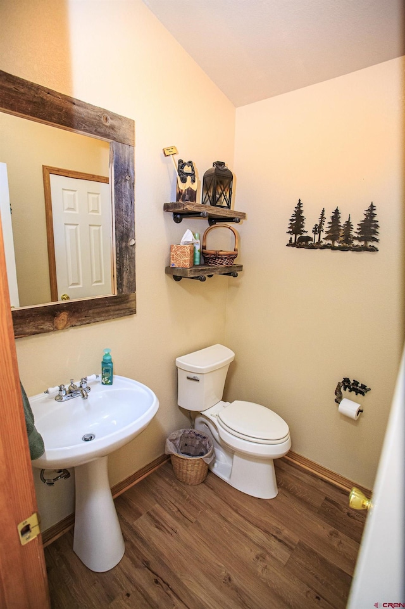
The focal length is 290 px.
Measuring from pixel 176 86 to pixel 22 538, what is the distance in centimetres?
202

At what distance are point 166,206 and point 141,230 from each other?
0.69ft

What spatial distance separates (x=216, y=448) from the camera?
196cm

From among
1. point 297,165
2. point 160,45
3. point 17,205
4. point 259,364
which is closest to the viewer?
point 17,205

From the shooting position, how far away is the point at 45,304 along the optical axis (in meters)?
1.27

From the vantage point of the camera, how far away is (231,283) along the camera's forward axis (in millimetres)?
2281

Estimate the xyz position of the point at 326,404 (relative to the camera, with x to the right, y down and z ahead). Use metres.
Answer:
(0.80, 0.65, 1.88)

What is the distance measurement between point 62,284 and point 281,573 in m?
1.69

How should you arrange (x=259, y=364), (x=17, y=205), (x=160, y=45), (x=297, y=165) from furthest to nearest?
1. (x=259, y=364)
2. (x=297, y=165)
3. (x=160, y=45)
4. (x=17, y=205)

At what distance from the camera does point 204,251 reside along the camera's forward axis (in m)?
1.87

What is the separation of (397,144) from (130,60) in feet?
4.58

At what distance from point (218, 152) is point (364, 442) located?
81.9 inches

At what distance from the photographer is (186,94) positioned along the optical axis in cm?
171

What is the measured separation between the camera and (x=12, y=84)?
3.49ft

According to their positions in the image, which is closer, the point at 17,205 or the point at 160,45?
the point at 17,205

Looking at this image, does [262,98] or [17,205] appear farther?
[262,98]

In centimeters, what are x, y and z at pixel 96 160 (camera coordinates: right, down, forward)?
(-50, -68, 138)

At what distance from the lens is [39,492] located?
1.37 metres

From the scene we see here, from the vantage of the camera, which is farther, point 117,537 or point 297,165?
point 297,165

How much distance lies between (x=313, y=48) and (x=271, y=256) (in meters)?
1.12

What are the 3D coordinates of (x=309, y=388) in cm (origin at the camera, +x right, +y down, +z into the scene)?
(72, 56, 194)

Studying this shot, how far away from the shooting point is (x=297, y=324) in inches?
76.7

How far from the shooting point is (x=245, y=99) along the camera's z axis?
6.39ft
